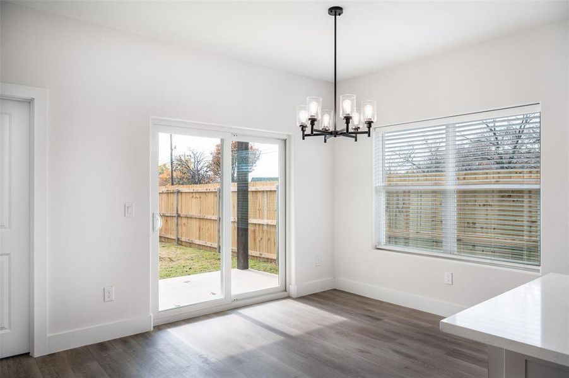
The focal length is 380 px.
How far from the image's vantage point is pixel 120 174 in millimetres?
3428

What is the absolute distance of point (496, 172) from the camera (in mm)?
3711

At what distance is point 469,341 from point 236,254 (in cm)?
245

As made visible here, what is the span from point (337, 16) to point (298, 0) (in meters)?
0.40

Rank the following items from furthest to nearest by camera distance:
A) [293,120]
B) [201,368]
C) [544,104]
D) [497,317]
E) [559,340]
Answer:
[293,120]
[544,104]
[201,368]
[497,317]
[559,340]

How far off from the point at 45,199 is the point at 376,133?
353 centimetres

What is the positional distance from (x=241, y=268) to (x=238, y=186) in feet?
3.11

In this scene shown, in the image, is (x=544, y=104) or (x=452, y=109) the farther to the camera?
(x=452, y=109)

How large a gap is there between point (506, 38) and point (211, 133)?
300 cm

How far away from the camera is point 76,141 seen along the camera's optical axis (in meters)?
3.20

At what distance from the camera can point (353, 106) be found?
113 inches

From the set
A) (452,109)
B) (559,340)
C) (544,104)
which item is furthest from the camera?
(452,109)

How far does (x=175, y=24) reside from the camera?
3.35m

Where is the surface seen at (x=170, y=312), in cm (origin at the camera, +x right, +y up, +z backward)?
(-113, -122, -379)

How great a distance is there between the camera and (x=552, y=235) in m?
3.28

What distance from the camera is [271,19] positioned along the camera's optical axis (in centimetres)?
323

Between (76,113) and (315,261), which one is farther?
(315,261)

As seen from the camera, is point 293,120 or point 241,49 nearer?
point 241,49

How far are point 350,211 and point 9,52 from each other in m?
3.81

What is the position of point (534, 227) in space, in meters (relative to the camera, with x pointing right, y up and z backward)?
(2.26, -0.35, -3.48)

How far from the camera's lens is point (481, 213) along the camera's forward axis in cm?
384

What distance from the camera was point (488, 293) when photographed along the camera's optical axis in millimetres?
3650

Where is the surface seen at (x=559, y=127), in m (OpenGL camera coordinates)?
(2.33, 0.52, -3.25)
